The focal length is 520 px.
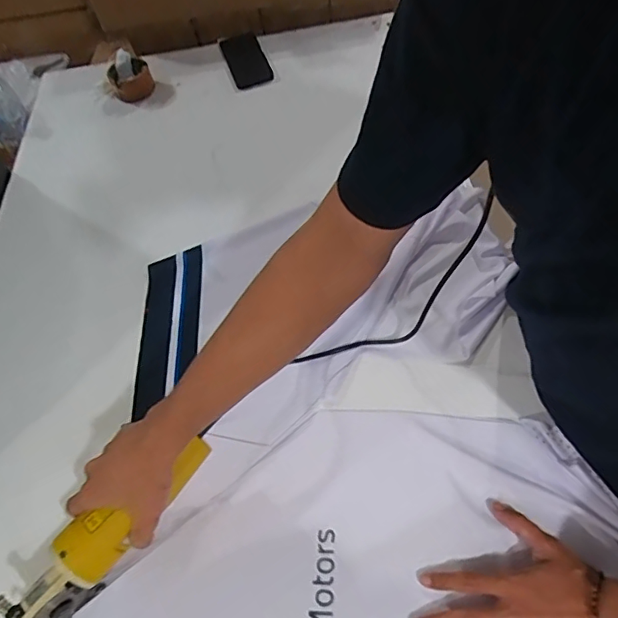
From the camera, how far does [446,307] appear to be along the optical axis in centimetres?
69.0

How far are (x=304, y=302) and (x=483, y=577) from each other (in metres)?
0.32

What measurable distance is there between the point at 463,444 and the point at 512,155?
369 mm

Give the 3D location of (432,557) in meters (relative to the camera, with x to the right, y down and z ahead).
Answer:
(0.129, 0.259, 0.541)

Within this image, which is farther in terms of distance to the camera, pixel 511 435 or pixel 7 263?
pixel 7 263

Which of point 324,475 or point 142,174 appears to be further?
point 142,174

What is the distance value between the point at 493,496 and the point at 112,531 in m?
0.39

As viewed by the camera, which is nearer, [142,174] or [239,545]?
[239,545]

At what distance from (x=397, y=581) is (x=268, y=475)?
17.7 cm

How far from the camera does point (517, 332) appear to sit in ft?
2.19

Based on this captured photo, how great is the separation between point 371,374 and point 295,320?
234 millimetres

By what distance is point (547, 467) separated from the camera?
0.56 metres

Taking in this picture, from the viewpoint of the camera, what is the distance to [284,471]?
60.0cm

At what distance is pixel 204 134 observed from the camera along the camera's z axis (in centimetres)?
96.9

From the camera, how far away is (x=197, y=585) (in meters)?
0.55

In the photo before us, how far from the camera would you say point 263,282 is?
46.3 centimetres

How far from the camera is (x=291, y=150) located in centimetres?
87.9

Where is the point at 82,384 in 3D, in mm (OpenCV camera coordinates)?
(-311, 103, 714)

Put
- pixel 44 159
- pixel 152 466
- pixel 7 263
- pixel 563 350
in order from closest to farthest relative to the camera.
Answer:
pixel 563 350 < pixel 152 466 < pixel 7 263 < pixel 44 159

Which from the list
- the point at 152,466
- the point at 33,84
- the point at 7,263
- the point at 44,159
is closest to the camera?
the point at 152,466

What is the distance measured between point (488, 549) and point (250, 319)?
347mm

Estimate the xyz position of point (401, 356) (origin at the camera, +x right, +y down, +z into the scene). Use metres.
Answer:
(0.119, 0.062, 0.662)

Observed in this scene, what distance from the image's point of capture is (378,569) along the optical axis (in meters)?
0.54
